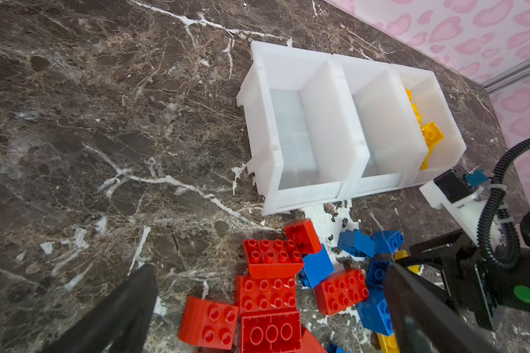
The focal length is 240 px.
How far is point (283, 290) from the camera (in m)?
0.250
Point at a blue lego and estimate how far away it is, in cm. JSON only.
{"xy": [388, 240], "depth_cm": 30.9}
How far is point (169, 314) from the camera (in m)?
0.219
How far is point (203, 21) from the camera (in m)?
0.354
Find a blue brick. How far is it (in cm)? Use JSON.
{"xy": [355, 243], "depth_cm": 29.4}
